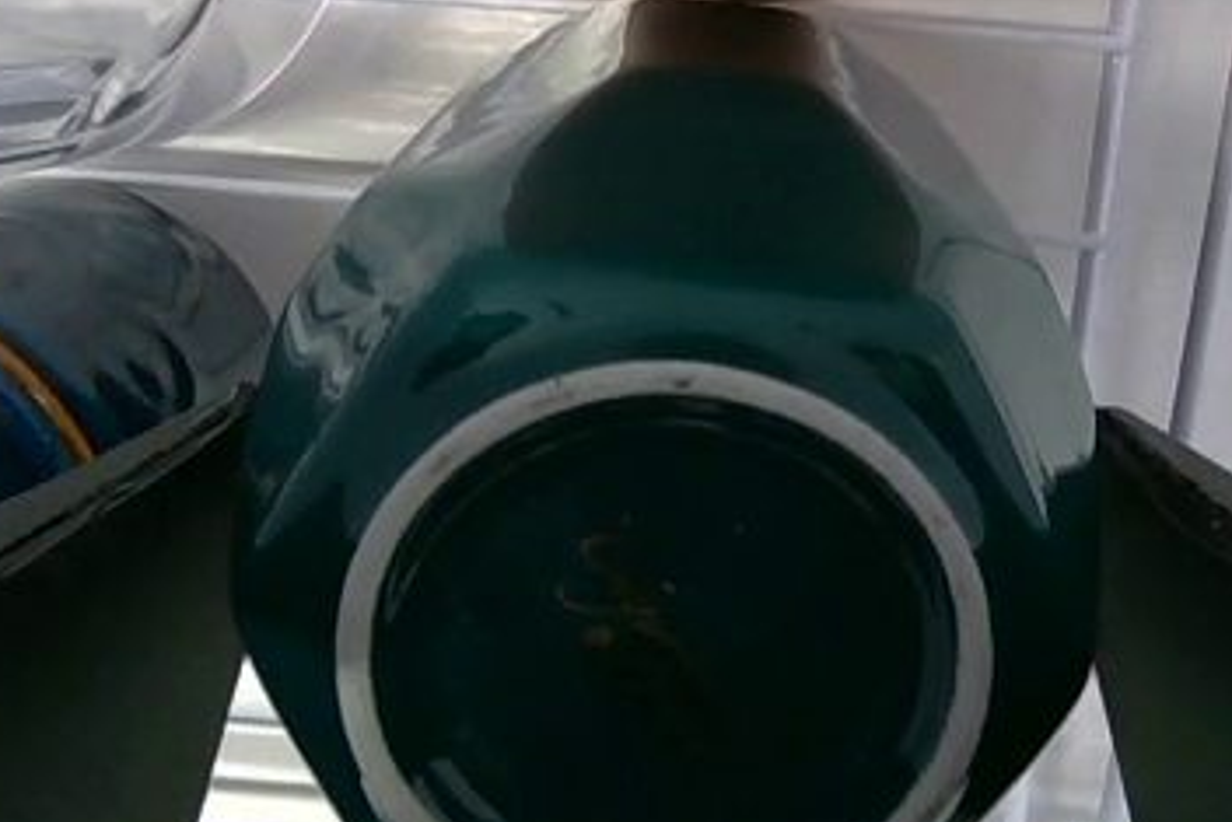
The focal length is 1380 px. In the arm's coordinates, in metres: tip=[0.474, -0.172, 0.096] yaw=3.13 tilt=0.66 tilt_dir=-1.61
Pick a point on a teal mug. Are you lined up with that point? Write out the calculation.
Teal mug: at (663, 610)
Spot straight below the gripper: (672, 430)
Error right in the picture ≈ 0.001 m
Error up in the picture ≈ 0.005 m, after correcting for the viewing angle (in raw pixels, the point is below the landing spot)
Picture right, in the arm's axes = (cos(yaw), sin(yaw)) = (cos(3.13), sin(3.13)) = (-1.000, 0.012)
Picture up, in the arm's axes = (-sin(yaw), cos(yaw)) = (-0.012, -1.000)
Move = error right · picture right + error up · picture up = 0.001 · (-1.000, 0.012) + 0.005 · (-0.012, -1.000) = (-0.001, -0.005) m
Target = tip + move = (0.474, -0.172) + (-0.001, -0.005) = (0.473, -0.177) m
Length of the move = √((-0.001)² + (-0.005)²) = 0.005 m
Lined up (within 0.02 m)? 0.005 < 0.02, so yes
